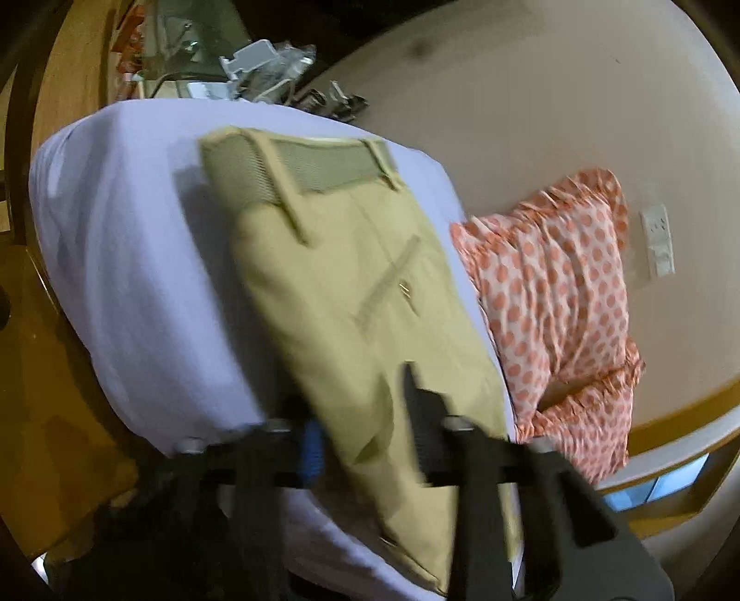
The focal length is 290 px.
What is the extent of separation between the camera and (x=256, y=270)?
0.08 metres

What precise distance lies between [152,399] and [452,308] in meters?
0.22

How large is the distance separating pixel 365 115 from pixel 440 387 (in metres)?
0.66

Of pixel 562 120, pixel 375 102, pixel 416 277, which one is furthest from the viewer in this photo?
pixel 375 102

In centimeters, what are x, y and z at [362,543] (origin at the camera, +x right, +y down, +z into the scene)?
(-0.3, 12.6, 10.9)

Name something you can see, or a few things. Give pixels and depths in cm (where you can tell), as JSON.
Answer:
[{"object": "white bed sheet", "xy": [129, 258], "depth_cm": 6.5}, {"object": "cluttered table", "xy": [259, 69]}]

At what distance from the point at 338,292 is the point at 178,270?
0.07m

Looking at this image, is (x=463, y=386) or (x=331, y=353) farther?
(x=463, y=386)

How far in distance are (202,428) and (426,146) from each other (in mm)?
659

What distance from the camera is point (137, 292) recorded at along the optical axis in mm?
67

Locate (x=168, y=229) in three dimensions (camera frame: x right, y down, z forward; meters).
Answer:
(-0.070, -0.025, 0.078)

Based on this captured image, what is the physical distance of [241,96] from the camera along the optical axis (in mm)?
407

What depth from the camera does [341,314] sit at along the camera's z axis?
0.368 ft

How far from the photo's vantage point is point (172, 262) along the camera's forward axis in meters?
0.08

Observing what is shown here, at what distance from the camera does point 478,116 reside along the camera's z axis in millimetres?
491

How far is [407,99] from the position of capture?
1.747ft

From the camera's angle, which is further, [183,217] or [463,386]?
[463,386]

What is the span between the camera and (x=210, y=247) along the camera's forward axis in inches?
3.64
